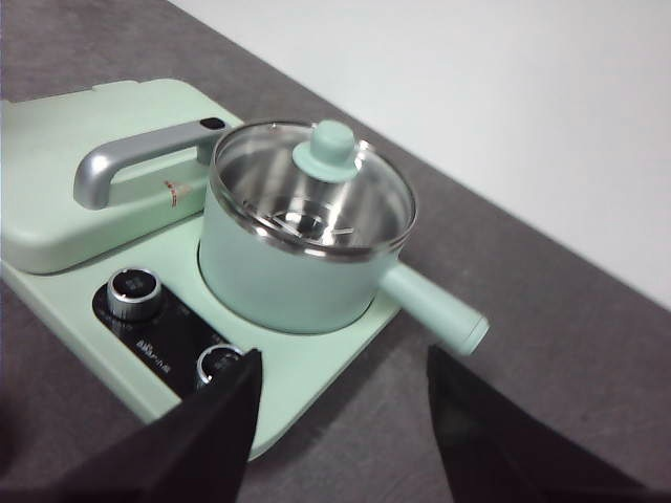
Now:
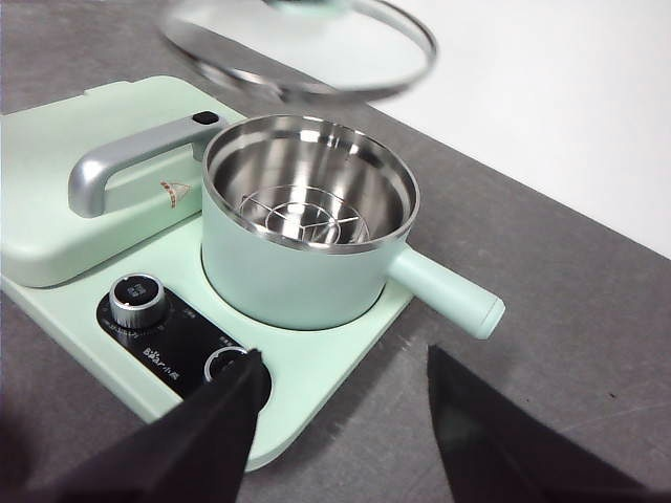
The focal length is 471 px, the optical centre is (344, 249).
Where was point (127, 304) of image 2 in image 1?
[124, 296]
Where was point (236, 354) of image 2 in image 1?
[228, 352]
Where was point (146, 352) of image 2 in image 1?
[139, 344]
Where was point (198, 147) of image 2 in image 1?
[203, 150]
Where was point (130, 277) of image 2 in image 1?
[129, 270]
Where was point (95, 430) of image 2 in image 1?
[81, 418]
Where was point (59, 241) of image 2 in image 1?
[61, 229]
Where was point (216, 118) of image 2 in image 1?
[222, 125]
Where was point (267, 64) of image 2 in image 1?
[270, 75]
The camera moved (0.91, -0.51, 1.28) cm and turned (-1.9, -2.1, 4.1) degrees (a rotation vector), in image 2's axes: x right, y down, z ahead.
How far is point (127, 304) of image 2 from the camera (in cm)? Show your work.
Match in image 1: (124, 296)
Lens distortion: small
With the camera's turn undone = (124, 296) rotated by (1.9, 2.1, -4.1) degrees = (149, 294)
Parallax in x = 149 − 127 = 22 px
Pixels from centre = 149 − 344 = -195 px
Depth = (focal length × move right − pixels from centre × move ahead) / parallax = (471 × 0.91 − (-195) × 1.28) / 22 = (428.61 − (-249.6)) / 22 = 678.21 / 22 = 30.8 cm
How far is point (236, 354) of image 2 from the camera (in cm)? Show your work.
Match in image 1: (228, 352)
Lens distortion: small
With the camera's turn undone = (228, 352) rotated by (1.9, 2.1, -4.1) degrees = (254, 342)
Parallax in x = 254 − 236 = 18 px
Pixels from centre = 254 − 344 = -90 px
Depth = (focal length × move right − pixels from centre × move ahead) / parallax = (471 × 0.91 − (-90) × 1.28) / 18 = (428.61 − (-115.2)) / 18 = 543.81 / 18 = 30.2 cm
